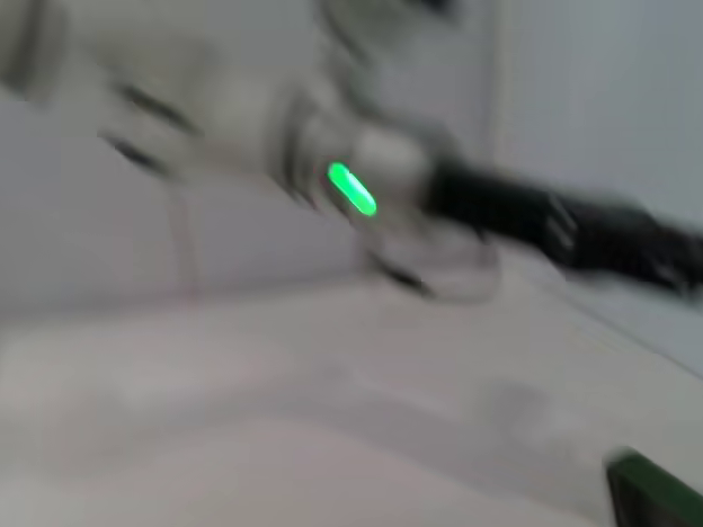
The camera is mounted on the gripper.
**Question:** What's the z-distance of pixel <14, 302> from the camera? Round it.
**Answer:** roughly 72 centimeters

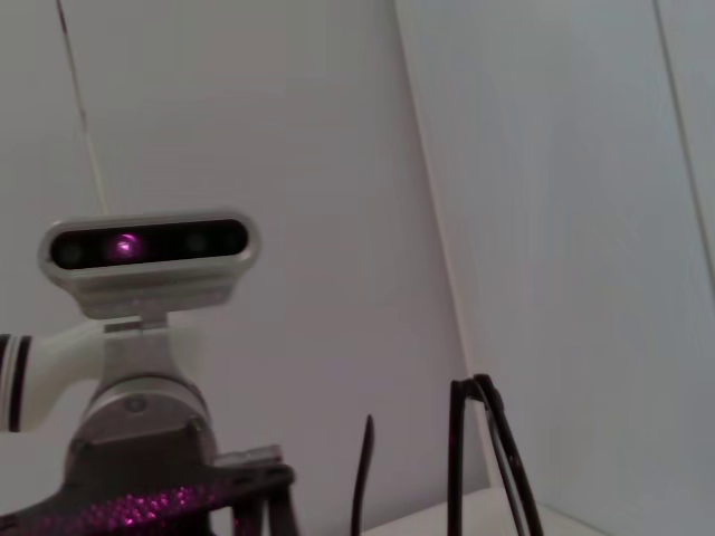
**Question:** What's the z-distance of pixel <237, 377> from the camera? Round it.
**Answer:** roughly 76 centimeters

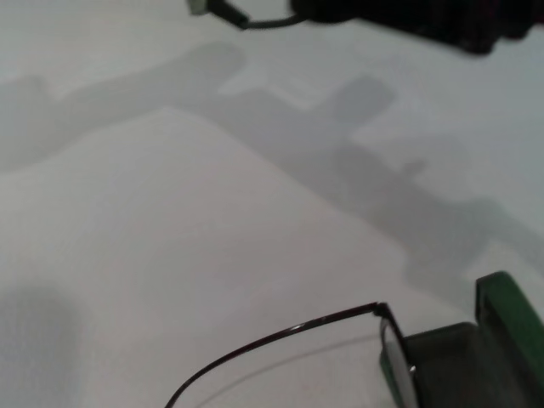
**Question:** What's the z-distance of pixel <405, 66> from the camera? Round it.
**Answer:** roughly 50 centimeters

